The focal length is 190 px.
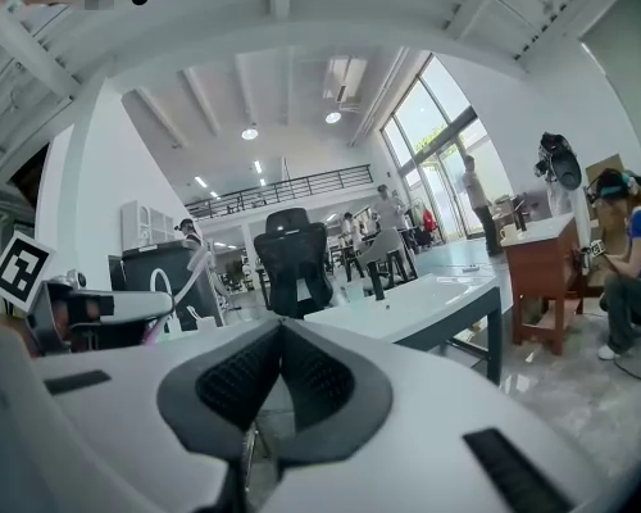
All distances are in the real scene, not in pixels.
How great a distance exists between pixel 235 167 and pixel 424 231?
621.4cm

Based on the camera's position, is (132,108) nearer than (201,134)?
Yes

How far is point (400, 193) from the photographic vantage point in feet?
18.358

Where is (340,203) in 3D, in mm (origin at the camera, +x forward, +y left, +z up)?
(6260, -685, 1735)

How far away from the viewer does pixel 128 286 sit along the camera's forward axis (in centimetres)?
89.7

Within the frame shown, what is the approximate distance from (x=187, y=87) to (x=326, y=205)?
18.299 ft

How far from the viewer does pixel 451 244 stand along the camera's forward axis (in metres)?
4.677

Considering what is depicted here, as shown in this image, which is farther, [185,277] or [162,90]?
[162,90]

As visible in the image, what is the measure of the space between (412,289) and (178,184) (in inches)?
283.72

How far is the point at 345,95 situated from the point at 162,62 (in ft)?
17.024

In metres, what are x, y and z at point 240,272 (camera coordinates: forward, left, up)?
(5.280, 2.278, -0.508)

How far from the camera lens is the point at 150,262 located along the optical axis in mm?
950

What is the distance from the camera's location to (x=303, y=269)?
1.424m

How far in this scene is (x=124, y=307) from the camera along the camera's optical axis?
12.8 cm

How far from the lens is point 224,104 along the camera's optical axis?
435.0 centimetres

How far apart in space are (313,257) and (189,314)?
3.033 feet

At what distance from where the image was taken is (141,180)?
2052 millimetres

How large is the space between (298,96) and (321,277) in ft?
19.630

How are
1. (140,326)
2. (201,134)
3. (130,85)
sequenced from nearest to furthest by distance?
(140,326)
(130,85)
(201,134)

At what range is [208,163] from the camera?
5.293 meters

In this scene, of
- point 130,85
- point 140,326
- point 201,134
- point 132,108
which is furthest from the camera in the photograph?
point 201,134

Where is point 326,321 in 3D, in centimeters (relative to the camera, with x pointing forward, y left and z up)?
(78.0, -2.7, -26.0)

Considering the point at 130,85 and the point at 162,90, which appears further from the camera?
the point at 162,90
